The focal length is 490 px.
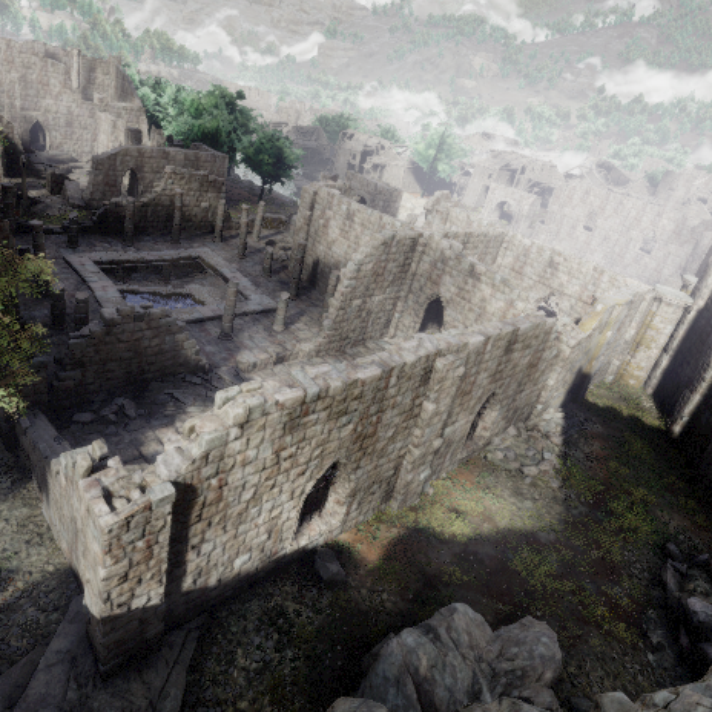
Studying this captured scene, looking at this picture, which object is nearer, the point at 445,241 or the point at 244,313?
the point at 445,241

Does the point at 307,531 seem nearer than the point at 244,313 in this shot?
Yes

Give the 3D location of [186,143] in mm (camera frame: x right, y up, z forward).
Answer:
(-22226, 28025, 62149)

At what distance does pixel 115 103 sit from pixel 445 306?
55270mm

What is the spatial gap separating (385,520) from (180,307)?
1776 cm

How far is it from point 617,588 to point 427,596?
648cm

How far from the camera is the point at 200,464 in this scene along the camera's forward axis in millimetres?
10255

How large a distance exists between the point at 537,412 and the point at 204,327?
17.6 meters

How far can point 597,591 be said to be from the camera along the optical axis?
16531 mm

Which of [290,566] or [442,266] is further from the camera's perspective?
[442,266]

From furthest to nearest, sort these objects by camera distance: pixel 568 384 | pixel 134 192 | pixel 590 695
1. pixel 134 192
2. pixel 568 384
3. pixel 590 695

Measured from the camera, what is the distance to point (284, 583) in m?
14.9

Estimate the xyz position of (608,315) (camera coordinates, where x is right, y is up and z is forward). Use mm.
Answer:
(12730, 2148, 24753)

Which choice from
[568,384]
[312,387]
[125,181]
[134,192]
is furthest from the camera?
[125,181]

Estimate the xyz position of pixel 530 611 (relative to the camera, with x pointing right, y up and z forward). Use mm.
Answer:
(5231, -7591, 15465)

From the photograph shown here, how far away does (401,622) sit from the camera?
14452 millimetres

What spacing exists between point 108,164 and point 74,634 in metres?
42.6

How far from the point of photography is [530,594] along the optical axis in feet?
52.5

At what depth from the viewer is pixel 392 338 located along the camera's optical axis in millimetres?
30189

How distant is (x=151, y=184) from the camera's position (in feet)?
154

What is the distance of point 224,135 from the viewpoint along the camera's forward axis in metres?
58.2

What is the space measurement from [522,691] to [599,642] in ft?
16.6

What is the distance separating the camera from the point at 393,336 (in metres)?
30.2
